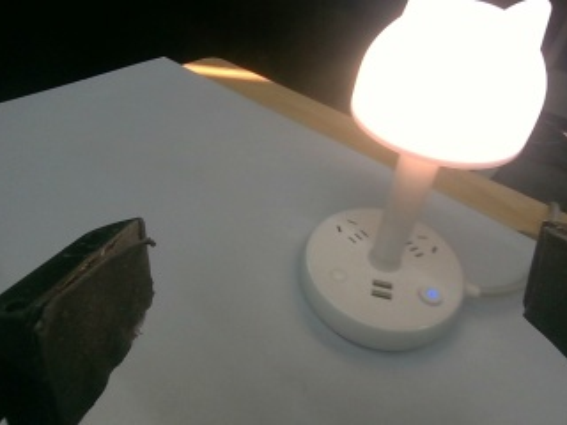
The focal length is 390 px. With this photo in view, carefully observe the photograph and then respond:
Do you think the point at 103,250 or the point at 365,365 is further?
the point at 365,365

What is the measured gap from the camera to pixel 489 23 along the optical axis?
0.511 feet

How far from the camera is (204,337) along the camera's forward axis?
0.255m

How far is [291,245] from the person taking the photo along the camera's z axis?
1.052 ft

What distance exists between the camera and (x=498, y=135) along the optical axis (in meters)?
0.167

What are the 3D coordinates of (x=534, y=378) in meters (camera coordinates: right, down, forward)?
(0.164, 0.109, 0.245)

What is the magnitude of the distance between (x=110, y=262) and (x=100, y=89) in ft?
1.634

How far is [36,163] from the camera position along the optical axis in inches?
14.90

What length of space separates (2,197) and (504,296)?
1.390 feet

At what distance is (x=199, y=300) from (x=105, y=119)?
28.0 cm

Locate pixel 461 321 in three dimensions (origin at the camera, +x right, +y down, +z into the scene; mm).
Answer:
(130, 79, 275)

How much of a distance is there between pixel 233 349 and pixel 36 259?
0.167 m

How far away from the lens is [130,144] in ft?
1.356

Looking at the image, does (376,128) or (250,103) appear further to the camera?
(250,103)

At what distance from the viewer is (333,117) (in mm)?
525

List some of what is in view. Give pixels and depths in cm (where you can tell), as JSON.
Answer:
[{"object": "glowing cat-eared shade", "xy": [450, 84], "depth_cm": 16.2}, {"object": "white cable", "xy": [486, 291]}]

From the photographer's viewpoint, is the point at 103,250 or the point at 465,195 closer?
the point at 103,250

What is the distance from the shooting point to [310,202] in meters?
0.362
